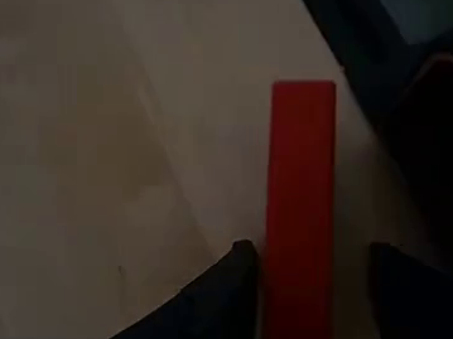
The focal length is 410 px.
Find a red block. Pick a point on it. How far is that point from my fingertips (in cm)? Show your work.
Where the fingertips would meet: at (319, 265), depth ≈ 11.0 cm
Red block: at (297, 328), depth ≈ 9.0 cm
Forward = object depth − fingertip depth = 9.0 − 11.0 = -2.0 cm
Right of the fingertips ≈ -0.7 cm
Down from the fingertips ≈ 1.0 cm
Straight-line distance = √(forward² + right² + down²) = √((-2.0)² + (-0.7)² + 1.0²) = 2.3 cm
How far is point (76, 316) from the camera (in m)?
0.116
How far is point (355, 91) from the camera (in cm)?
12.3
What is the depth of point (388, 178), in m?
0.118
